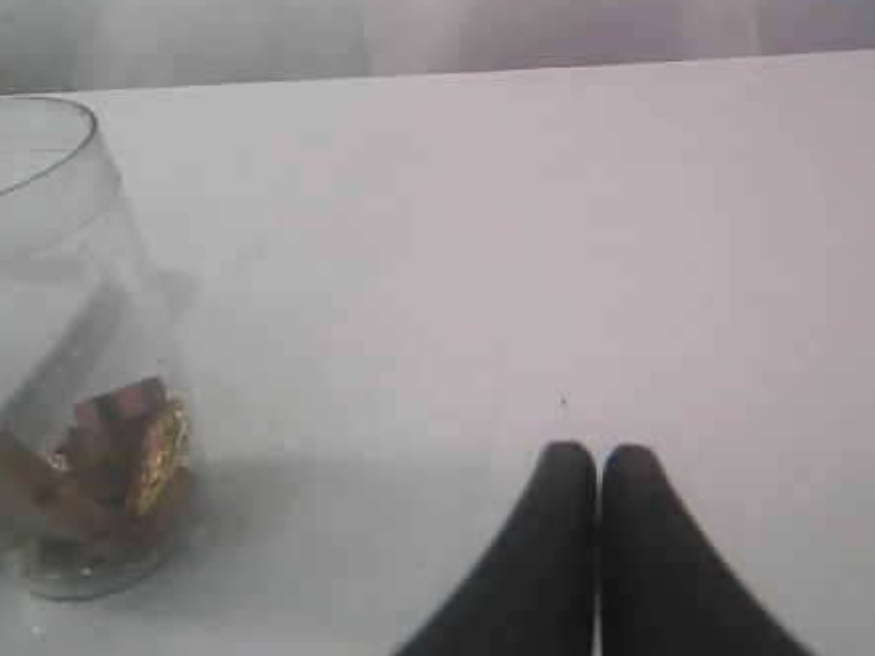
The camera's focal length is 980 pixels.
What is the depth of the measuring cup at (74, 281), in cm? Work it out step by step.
True size ≈ 13.8 cm
Endpoints: (74, 102), (74, 599)
Size in pixels = 599 - 102 = 497 px
Distance from the camera = focal length × true size / size in pixels = 980 × 13.8 / 497 = 27.2 cm
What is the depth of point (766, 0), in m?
0.641
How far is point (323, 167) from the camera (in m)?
0.534
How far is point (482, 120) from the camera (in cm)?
57.9
